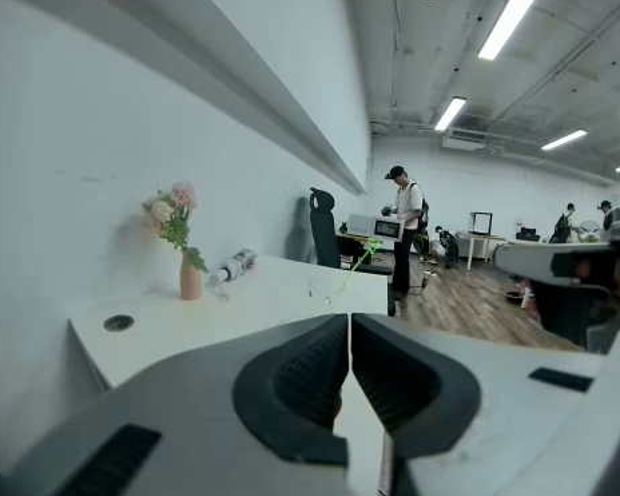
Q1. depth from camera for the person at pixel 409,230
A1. roughly 2.37 meters

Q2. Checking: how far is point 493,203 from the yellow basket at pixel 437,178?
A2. not found

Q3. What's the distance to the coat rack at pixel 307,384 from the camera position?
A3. not in frame

